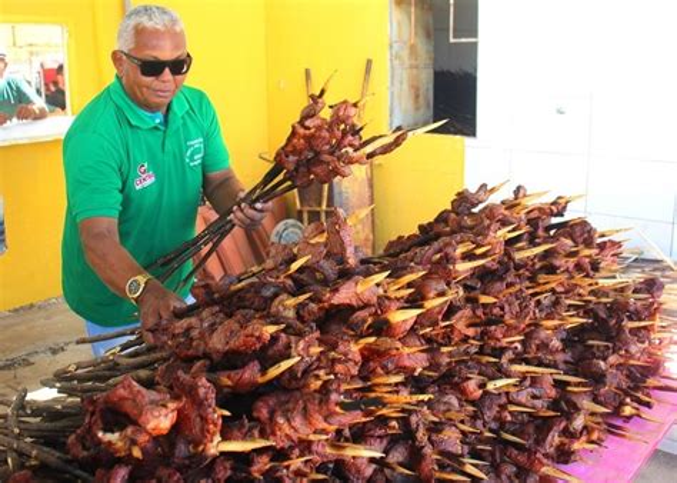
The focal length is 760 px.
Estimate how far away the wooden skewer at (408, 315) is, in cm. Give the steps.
Edges: (387, 319), (424, 309)
Actual span ≈ 9.8 cm
Span in the image = √((424 − 387)² + (319 − 309)²) = 38 px
Distance from the camera = focal length × actual span / span in the image = 760 × 9.8 / 38 = 196.0 cm
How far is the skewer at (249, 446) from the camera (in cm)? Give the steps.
Edges: (216, 447), (275, 444)
Actual span ≈ 12.8 cm
Span in the image = √((275 − 216)² + (447 − 444)²) = 59 px
Distance from the camera = focal length × actual span / span in the image = 760 × 12.8 / 59 = 164.9 cm
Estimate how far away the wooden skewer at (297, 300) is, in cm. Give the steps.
Edges: (284, 306), (311, 293)
Actual span ≈ 7.6 cm
Span in the image = √((311 − 284)² + (306 − 293)²) = 30 px
Distance from the camera = focal length × actual span / span in the image = 760 × 7.6 / 30 = 192.5 cm
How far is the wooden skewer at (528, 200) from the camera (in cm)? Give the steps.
Edges: (502, 203), (548, 191)
Actual span ≈ 17.9 cm
Span in the image = √((548 − 502)² + (203 − 191)²) = 48 px
Distance from the camera = focal length × actual span / span in the image = 760 × 17.9 / 48 = 283.4 cm
